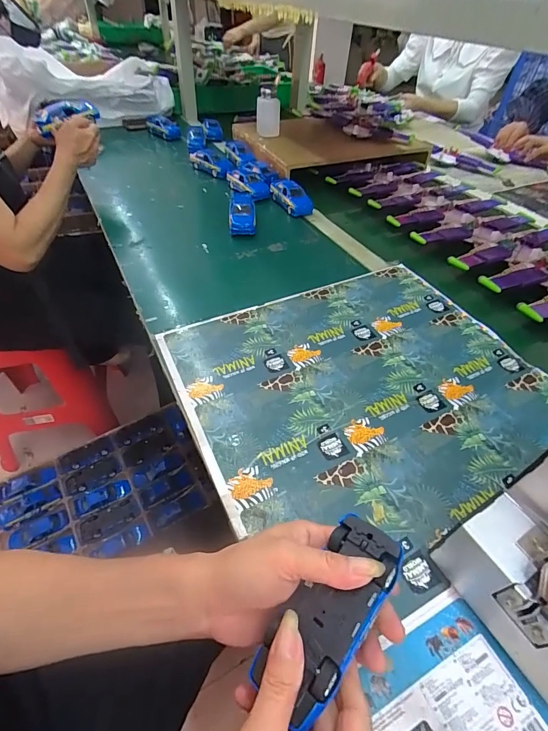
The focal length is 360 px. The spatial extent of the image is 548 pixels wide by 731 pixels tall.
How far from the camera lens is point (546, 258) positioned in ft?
2.151

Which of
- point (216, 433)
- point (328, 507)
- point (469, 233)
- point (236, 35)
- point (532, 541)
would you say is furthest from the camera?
point (236, 35)

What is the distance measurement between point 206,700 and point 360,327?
1.831 ft

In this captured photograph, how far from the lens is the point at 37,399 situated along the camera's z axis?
1.459 meters

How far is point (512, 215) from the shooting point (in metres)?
0.784

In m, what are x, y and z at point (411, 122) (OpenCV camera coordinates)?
(0.496, -0.876, 1.313)

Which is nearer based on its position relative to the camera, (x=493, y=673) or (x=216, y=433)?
(x=493, y=673)

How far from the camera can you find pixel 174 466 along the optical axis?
990 mm

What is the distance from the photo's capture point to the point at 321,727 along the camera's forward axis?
229 mm

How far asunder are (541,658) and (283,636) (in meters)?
0.186

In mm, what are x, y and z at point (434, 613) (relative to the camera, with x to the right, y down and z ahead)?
(136, 209, 306)

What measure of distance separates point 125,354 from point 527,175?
1.319 meters

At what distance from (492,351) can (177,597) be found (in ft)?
1.631

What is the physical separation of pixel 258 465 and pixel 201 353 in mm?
190

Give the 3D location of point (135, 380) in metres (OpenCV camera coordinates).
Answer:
(-0.551, 0.059, 1.449)

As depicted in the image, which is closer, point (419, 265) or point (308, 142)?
point (419, 265)

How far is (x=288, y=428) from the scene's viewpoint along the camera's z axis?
426 millimetres

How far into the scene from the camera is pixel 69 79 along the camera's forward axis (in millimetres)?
1120

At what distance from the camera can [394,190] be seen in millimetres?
876

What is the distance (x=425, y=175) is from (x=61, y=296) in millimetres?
941

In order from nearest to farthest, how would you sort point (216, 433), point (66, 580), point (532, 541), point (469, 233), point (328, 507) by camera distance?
point (532, 541)
point (66, 580)
point (328, 507)
point (216, 433)
point (469, 233)

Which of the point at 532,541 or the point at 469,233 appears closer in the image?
the point at 532,541

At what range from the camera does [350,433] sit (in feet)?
1.392
